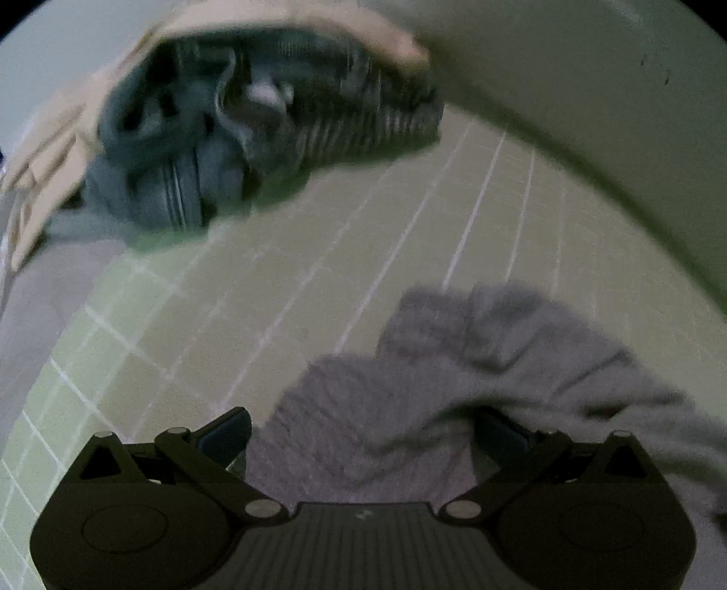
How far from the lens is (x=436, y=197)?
25.0 cm

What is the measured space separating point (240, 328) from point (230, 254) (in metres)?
0.056

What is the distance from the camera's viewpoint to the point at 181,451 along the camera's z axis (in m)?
0.079

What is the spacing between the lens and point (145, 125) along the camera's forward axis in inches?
5.83

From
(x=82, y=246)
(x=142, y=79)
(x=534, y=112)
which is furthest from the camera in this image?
(x=534, y=112)

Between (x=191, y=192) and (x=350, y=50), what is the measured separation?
6.22 inches

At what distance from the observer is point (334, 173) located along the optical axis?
251 millimetres

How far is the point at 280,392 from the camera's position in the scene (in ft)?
0.564

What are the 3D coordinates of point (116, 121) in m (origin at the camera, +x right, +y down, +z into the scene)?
(-0.152, -0.124, 0.133)

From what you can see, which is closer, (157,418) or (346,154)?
(157,418)

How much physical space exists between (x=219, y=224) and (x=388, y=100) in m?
0.173

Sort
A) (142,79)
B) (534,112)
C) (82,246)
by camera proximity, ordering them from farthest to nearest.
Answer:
1. (534,112)
2. (82,246)
3. (142,79)

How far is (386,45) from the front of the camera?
0.689ft

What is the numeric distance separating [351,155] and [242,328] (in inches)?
6.78

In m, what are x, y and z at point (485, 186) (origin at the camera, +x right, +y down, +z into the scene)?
(0.105, -0.123, 0.266)

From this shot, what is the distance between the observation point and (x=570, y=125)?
0.269 metres

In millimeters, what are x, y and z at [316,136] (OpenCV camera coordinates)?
(-38, -142, 223)

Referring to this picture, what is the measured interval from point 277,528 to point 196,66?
0.249m

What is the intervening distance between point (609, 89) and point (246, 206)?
13.74 inches

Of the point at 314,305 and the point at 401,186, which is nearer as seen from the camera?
the point at 314,305

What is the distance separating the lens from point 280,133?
18.9cm

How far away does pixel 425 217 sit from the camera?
23.9 centimetres

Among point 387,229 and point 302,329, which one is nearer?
point 302,329
